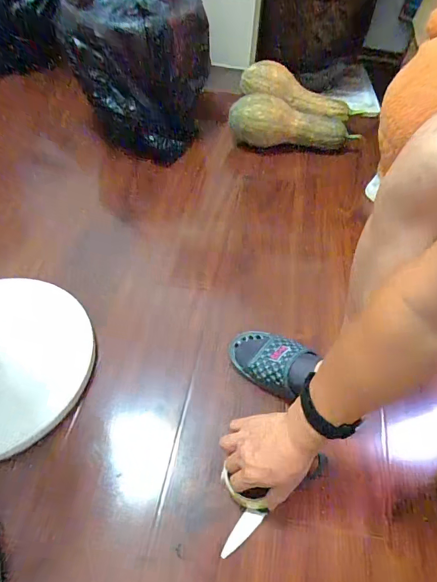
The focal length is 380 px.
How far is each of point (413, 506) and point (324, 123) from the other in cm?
95.7

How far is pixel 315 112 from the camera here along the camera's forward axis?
3.545 feet

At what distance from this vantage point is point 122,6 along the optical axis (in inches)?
32.28

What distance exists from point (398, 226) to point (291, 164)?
809 millimetres

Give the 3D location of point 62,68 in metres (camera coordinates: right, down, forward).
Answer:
(-0.349, -0.498, 0.854)

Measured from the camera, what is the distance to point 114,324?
723 mm

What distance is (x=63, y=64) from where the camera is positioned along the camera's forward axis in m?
0.846

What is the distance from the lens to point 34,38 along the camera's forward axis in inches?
32.02

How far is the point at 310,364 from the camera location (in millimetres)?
601

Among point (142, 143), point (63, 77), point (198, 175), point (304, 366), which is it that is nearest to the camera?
point (304, 366)

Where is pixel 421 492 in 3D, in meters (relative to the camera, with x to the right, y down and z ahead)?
(0.313, 0.311, 0.570)

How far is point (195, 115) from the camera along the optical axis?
3.323ft

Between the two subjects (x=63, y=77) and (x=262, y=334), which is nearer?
(x=262, y=334)

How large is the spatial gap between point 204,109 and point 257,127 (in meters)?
0.150

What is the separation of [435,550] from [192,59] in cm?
119.2

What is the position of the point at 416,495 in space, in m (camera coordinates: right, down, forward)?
(0.304, 0.314, 0.568)

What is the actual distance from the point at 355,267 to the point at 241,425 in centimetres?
25.8

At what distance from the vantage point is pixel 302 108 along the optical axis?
1.079m

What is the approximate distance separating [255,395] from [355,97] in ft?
3.536

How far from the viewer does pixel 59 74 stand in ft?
2.833

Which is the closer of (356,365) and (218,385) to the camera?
(356,365)

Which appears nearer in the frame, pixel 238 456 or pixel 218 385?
pixel 238 456

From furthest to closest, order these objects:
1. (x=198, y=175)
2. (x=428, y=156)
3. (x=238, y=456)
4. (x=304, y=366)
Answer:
(x=198, y=175) → (x=304, y=366) → (x=238, y=456) → (x=428, y=156)
